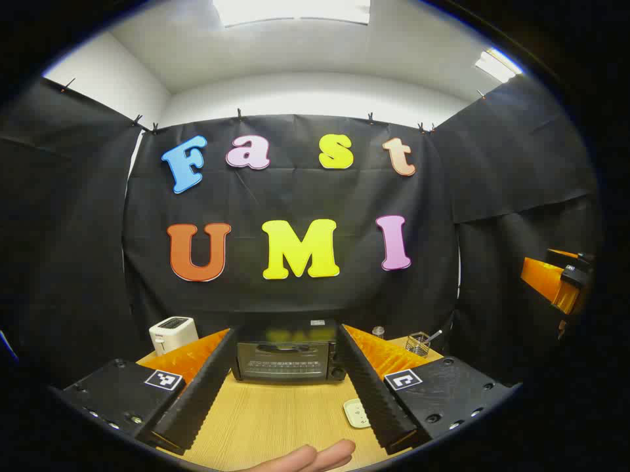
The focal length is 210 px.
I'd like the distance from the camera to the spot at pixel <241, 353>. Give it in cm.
49.0 centimeters
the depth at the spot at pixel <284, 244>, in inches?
36.6 inches
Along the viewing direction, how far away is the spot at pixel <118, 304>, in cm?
59.2 centimeters
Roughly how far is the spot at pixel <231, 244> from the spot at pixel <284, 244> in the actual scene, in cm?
23.9 centimeters
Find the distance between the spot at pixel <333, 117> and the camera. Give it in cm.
108.7 centimeters
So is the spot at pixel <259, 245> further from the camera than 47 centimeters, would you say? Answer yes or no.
yes
